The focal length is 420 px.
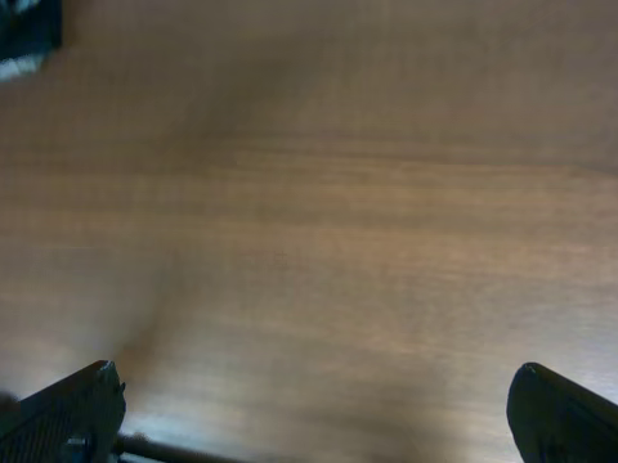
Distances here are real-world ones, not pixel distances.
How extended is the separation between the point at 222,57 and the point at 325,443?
18.06 inches

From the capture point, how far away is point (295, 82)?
1.594 ft

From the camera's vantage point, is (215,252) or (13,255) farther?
(13,255)

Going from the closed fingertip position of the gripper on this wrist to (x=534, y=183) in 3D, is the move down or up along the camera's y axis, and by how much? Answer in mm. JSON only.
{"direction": "up", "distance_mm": 81}

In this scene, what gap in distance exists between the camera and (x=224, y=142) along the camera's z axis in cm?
50.0

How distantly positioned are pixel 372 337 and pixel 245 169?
23.6 cm

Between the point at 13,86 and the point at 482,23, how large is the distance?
650mm

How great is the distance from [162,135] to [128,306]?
21.6 cm

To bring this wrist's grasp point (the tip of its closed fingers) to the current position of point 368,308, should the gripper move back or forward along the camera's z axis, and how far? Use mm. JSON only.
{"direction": "forward", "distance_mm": 326}

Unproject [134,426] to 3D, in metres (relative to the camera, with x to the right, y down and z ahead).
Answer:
(-0.198, 0.222, 0.476)

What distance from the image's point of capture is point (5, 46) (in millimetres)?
574

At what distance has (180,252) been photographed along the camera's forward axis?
1.622 ft

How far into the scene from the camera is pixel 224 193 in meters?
0.490

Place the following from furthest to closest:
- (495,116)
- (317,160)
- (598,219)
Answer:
(317,160) > (495,116) > (598,219)

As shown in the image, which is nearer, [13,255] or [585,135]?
[585,135]

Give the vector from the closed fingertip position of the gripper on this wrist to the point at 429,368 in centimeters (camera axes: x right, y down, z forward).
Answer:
(11.3, 9.6, 30.0)

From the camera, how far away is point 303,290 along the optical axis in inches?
17.47

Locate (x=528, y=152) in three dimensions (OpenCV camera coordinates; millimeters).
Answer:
(213, -77, 400)

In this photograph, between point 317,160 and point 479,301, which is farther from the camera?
point 317,160

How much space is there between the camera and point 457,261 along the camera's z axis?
40.3cm

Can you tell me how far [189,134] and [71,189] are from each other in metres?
0.186

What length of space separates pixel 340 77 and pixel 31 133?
17.71 inches

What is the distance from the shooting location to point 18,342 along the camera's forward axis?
1.784 ft

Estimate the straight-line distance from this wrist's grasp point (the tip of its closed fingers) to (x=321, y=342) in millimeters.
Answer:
344

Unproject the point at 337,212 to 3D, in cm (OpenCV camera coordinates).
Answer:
(3.1, -2.0, 44.6)

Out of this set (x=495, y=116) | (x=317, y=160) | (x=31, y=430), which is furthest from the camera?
(x=317, y=160)

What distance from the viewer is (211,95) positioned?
1.696 feet
